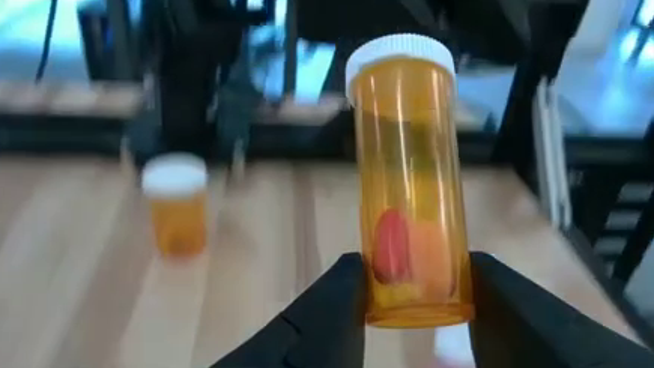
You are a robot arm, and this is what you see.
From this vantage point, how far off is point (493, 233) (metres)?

0.447 metres

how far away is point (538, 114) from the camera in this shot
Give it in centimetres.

50.2 centimetres

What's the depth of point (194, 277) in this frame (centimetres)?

37.5 centimetres

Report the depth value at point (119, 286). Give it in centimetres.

36.3 centimetres

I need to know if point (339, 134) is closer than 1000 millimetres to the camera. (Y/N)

Y

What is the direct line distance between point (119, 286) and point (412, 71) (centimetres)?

32.0 centimetres

